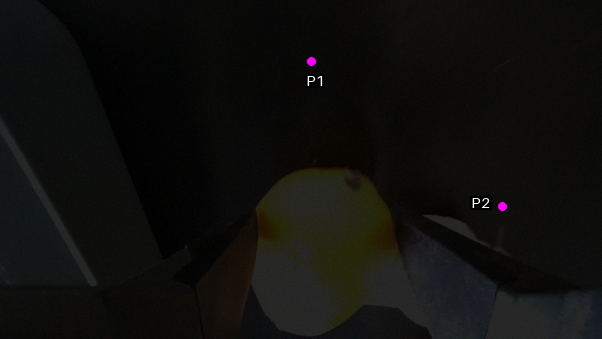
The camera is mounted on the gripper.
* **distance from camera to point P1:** 11 centimetres
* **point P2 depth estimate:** 12 centimetres
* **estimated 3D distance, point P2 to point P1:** 10 centimetres
